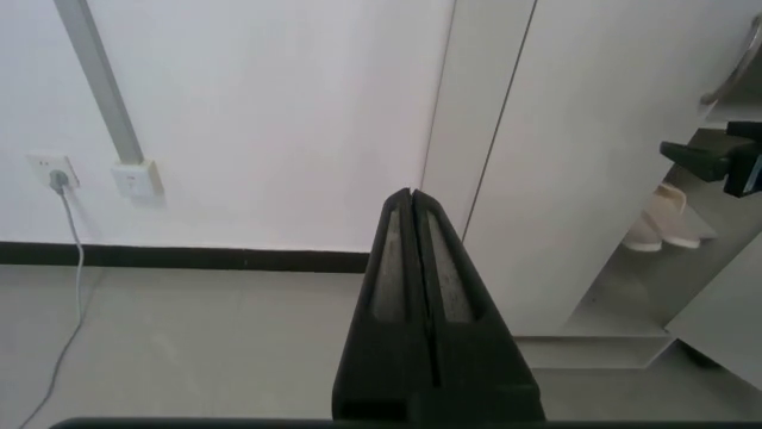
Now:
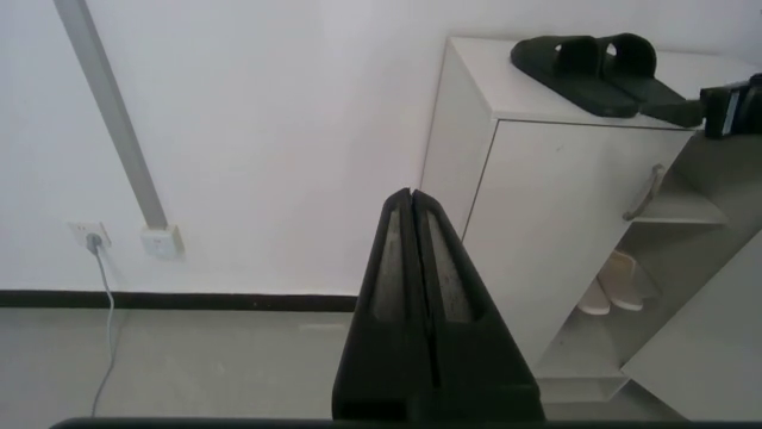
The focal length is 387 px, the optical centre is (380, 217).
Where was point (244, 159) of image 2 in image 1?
[231, 71]
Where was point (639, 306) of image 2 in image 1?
[696, 243]
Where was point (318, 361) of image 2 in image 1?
[317, 324]
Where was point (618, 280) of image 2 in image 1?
[667, 216]
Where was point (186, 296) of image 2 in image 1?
[167, 250]
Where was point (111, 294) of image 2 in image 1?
[81, 247]
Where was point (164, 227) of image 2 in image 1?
[140, 161]
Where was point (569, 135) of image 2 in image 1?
out of view
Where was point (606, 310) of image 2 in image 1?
[657, 246]
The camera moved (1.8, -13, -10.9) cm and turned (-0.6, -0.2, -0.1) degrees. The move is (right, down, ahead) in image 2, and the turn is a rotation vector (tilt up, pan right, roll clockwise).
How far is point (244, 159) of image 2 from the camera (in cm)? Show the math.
In image 1: (231, 71)
Lens distortion: small
Without the rotation = (231, 71) rotated by (0.6, 0.2, 0.1) degrees = (232, 66)
Parallax in y = 66 - 159 = -93 px
Pixels from centre = 66 - 217 = -151 px
Depth = (focal length * move down - pixels from centre * move ahead) / parallax = (387 * (-13) - (-151) * (-10.9)) / (-93) = (-5031 - 1645.9) / (-93) = -6676.9 / (-93) = 71.8 cm
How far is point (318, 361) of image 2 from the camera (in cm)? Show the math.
In image 1: (317, 324)
Lens distortion: small
Without the rotation = (317, 324) rotated by (0.6, 0.2, 0.1) degrees = (318, 319)
Parallax in y = 319 - 361 = -42 px
Pixels from centre = 319 - 217 = 102 px
Depth = (focal length * move down - pixels from centre * move ahead) / parallax = (387 * (-13) - 102 * (-10.9)) / (-42) = (-5031 - (-1111.8)) / (-42) = -3919.2 / (-42) = 93.3 cm
